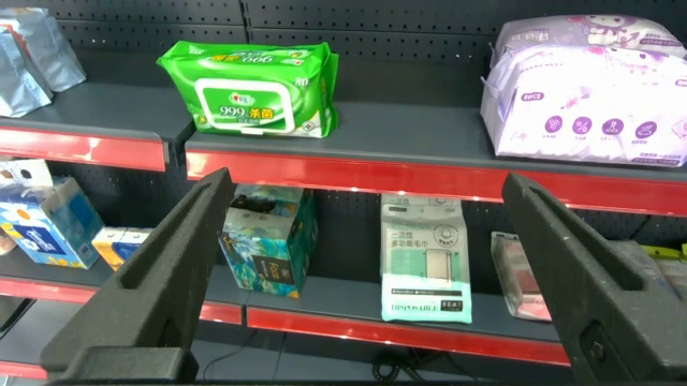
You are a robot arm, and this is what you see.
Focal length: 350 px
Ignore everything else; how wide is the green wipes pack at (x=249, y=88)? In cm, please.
10.7
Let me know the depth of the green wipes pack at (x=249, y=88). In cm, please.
39.8
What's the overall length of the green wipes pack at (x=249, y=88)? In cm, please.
18.6
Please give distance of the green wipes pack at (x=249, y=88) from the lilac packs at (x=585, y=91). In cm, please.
35.9
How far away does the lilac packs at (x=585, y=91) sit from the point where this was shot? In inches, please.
14.3
